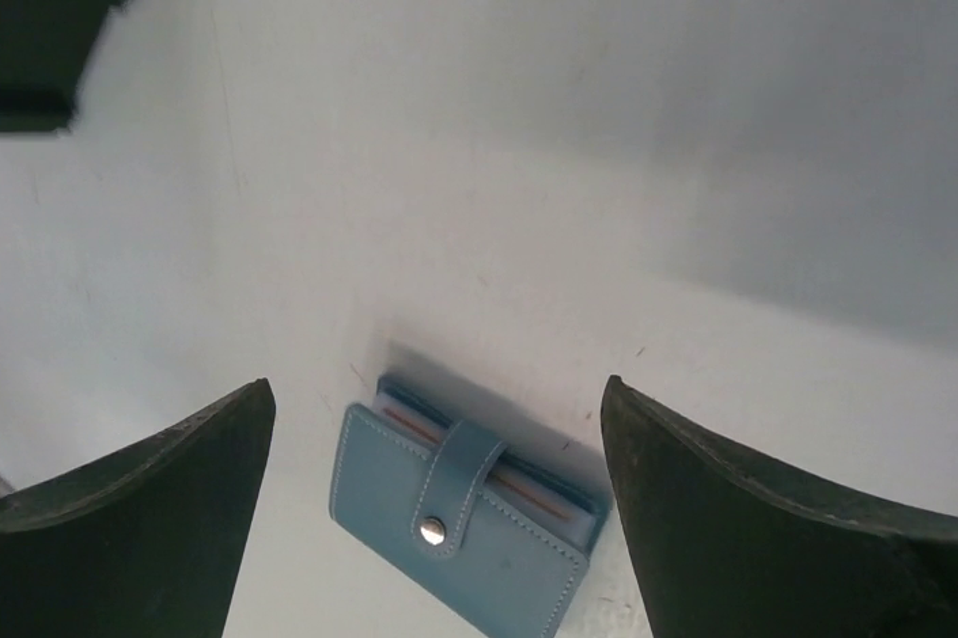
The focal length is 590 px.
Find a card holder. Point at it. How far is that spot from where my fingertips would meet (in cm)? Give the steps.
Where the fingertips would meet: pixel (434, 392), depth ≈ 14.9 cm
Card holder: pixel (413, 502), depth ≈ 21.9 cm
Forward = object depth - fingertip depth = 21.9 - 14.9 = 7.0 cm
Right of the fingertips ≈ -0.9 cm
Down from the fingertips ≈ 4.9 cm
Total distance = sqrt(forward^2 + right^2 + down^2) = sqrt(7.0^2 + (-0.9)^2 + 4.9^2) = 8.6 cm
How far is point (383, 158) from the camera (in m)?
0.22
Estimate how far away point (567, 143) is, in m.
0.18
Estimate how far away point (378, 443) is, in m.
0.22
